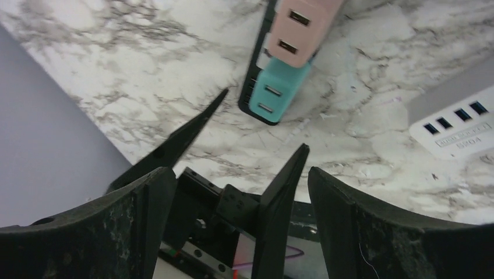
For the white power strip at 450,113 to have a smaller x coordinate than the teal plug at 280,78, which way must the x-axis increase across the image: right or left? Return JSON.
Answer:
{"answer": "left"}
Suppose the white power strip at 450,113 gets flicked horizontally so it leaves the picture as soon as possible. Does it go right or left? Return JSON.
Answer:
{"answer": "right"}
